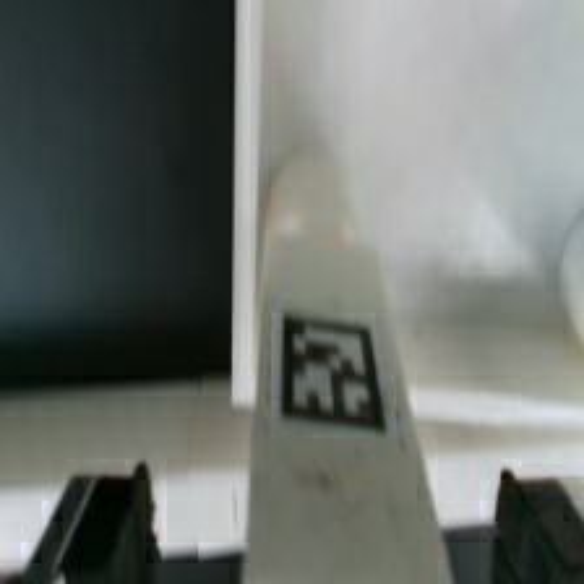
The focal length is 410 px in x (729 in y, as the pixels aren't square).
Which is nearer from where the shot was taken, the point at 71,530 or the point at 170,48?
the point at 71,530

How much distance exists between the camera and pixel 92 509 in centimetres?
7.5

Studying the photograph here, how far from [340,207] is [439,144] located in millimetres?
43

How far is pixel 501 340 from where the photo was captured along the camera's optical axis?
6.76 inches

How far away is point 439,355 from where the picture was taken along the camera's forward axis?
167mm

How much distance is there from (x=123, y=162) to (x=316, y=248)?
2.94 inches

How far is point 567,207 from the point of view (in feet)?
0.523

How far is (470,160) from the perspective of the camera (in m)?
0.151

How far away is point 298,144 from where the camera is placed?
0.475ft

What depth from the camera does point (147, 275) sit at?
15.8 cm

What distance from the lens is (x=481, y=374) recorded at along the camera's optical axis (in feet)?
0.539

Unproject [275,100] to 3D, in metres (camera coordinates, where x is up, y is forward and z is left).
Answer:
(0.036, 0.140, 0.007)

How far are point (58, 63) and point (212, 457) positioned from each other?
9.2cm

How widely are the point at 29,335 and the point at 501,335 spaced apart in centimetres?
19.1

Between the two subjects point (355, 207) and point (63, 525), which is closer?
point (63, 525)

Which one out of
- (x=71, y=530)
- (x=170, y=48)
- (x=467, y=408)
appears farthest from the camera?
(x=467, y=408)

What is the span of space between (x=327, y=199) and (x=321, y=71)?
2.6 centimetres

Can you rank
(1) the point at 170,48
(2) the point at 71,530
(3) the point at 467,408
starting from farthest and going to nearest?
(3) the point at 467,408
(1) the point at 170,48
(2) the point at 71,530

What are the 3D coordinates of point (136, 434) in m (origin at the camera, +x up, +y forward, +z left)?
(-0.033, 0.163, 0.063)

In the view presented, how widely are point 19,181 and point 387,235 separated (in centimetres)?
13.3

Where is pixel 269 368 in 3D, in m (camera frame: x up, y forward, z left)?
(-0.010, 0.087, 0.006)

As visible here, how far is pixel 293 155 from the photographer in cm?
14.6
